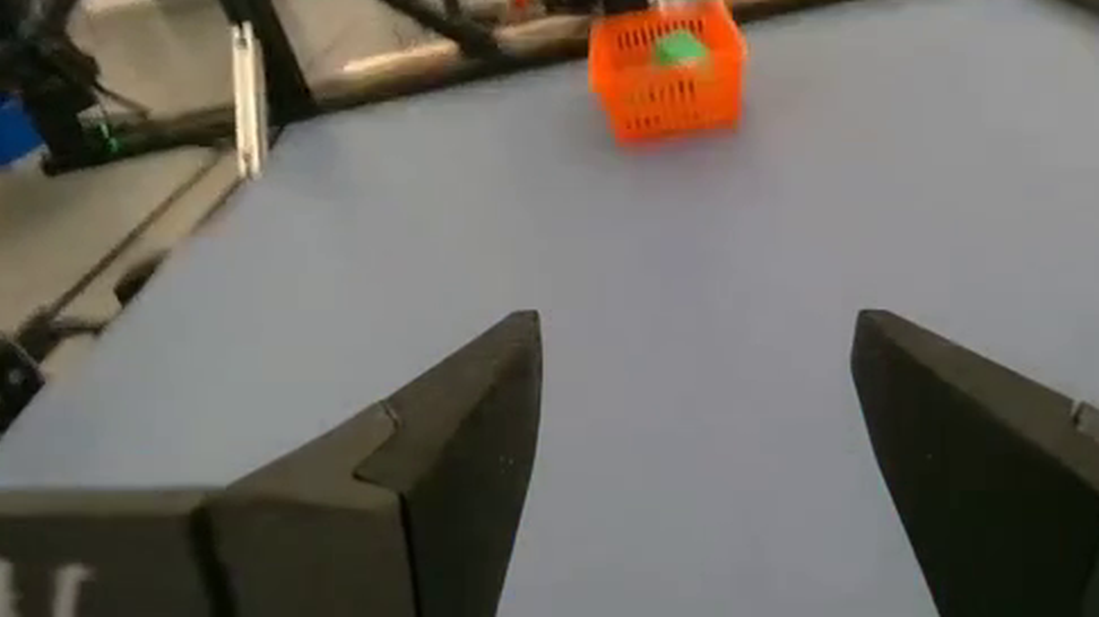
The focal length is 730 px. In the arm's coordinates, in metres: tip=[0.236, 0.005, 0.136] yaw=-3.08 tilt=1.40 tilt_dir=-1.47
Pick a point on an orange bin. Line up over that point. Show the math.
Orange bin: at (661, 100)
Where the gripper would land: below the image
Error right in the image ≈ -0.016 m
Error up in the image ≈ 0.399 m
Image right, in the arm's axes = (cos(yaw), sin(yaw)) = (cos(-3.08), sin(-3.08)) = (-0.998, -0.062)
Image up, in the arm's axes = (-sin(yaw), cos(yaw)) = (0.062, -0.998)
Move = error right × image right + error up × image up = -0.016 × (-0.998, -0.062) + 0.399 × (0.062, -0.998) = (0.041, -0.397) m
Target = tip + move = (0.236, 0.005) + (0.041, -0.397) = (0.277, -0.392) m
Distance to move = √(0.041² + (-0.397)²) = 0.399 m
Lined up before the move (within 0.02 m)? 0.399 ≥ 0.02, so no
